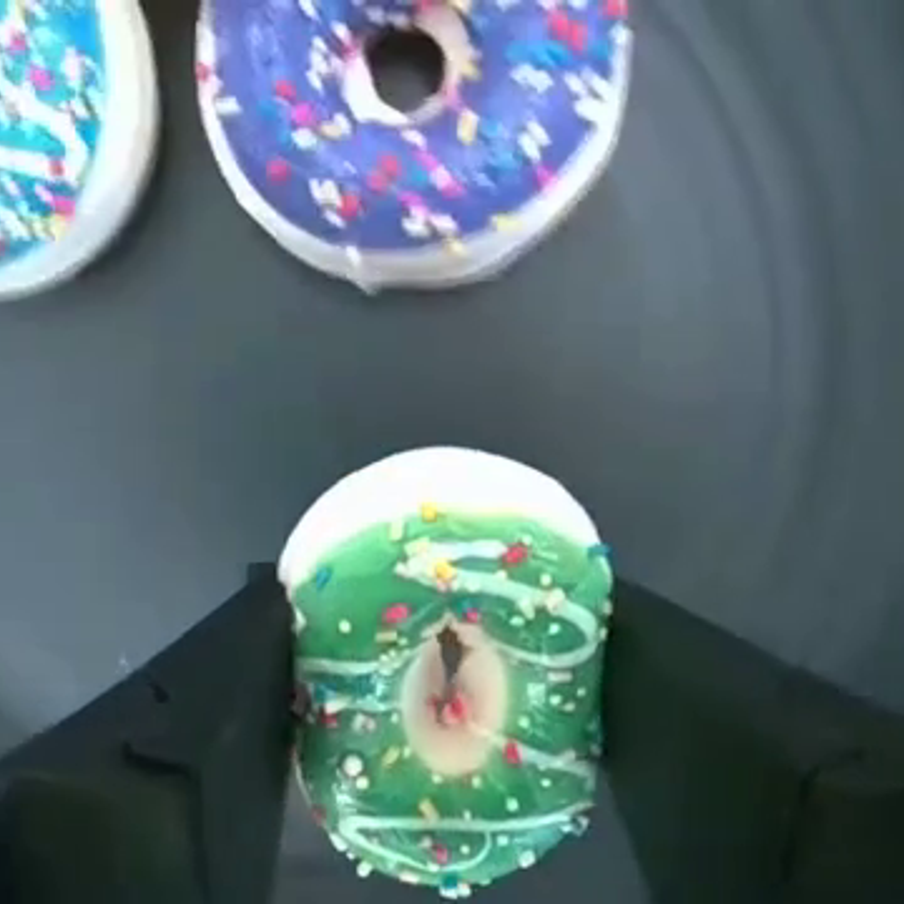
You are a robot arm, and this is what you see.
**Question:** So, are my fingers currently left of the black plate located at (x=860, y=503)? True or false?
**Answer:** True

**Question:** Which way along the image's horizontal axis does the black plate located at (x=860, y=503) need to go to meet the small green-iced toy donut located at (x=448, y=659)? Reply with left or right.
**Answer:** left

**Question:** In image coordinates, must the small green-iced toy donut located at (x=448, y=659) move up or down to reach the black plate located at (x=860, y=503)?
**Answer:** up

